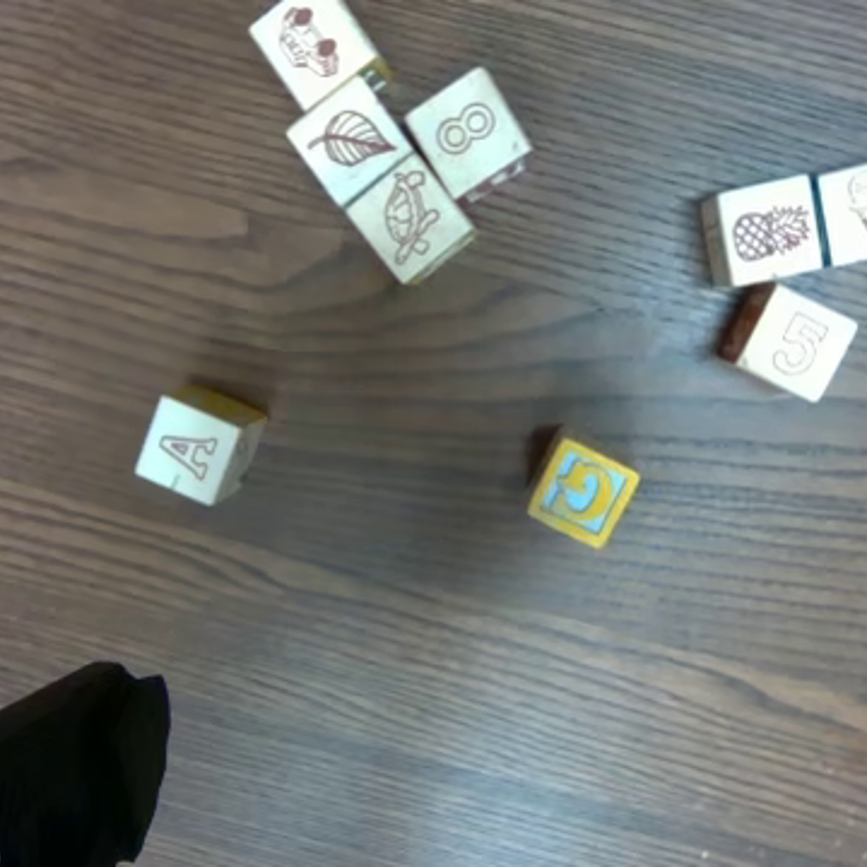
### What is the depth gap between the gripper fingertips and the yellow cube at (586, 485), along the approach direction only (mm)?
160 millimeters.

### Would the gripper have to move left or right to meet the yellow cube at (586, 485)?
Right.

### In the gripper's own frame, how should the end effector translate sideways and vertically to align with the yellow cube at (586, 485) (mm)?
22 millimeters to the right, 59 millimeters down.

